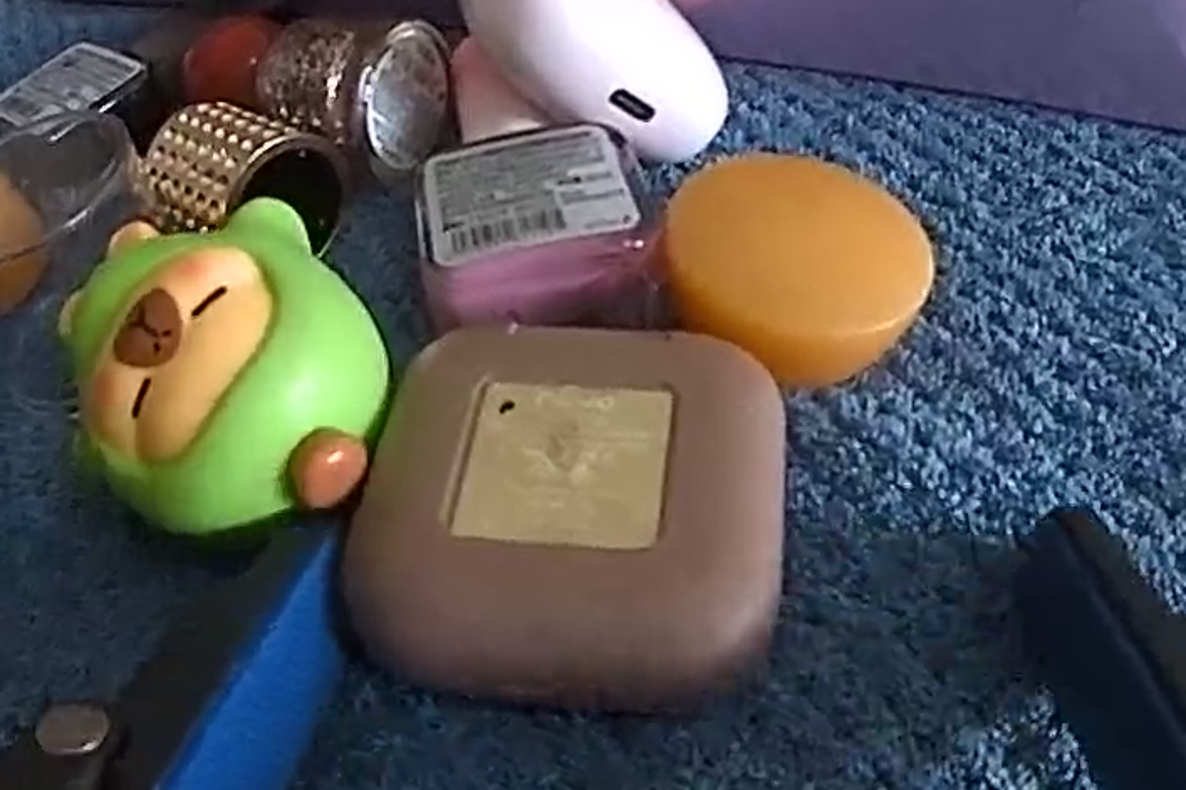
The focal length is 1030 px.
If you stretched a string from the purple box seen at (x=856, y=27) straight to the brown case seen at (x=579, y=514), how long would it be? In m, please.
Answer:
0.119 m.
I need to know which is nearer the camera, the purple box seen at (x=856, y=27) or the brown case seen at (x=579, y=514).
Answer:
The brown case.
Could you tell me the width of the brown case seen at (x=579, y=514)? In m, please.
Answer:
0.047 m.
